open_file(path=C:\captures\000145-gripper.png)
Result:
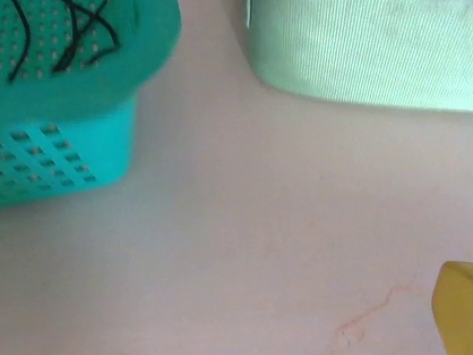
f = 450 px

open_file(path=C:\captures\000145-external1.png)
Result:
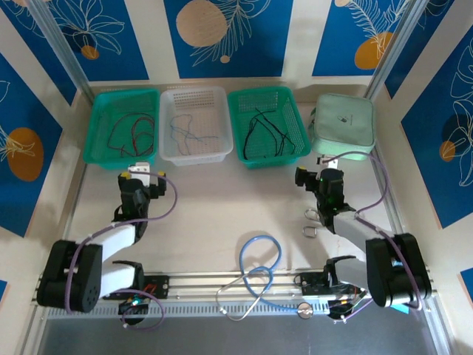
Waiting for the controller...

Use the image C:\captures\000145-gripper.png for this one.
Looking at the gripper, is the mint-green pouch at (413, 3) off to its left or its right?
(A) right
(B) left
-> (A) right
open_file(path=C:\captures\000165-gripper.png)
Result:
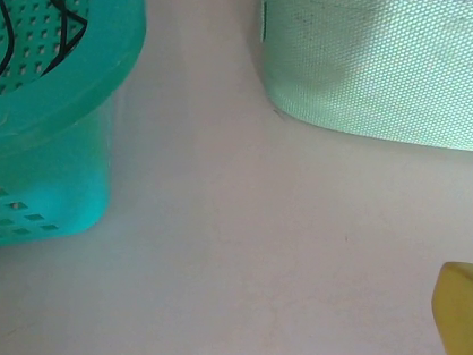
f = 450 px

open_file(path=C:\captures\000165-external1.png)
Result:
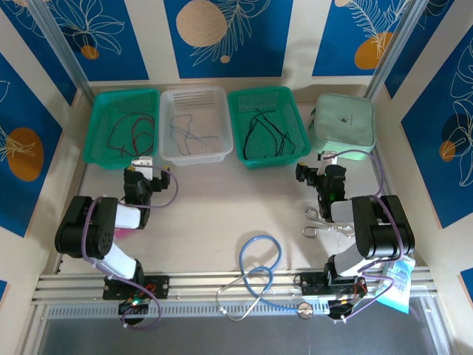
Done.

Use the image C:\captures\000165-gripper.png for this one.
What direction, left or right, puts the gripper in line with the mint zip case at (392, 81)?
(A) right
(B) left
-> (A) right
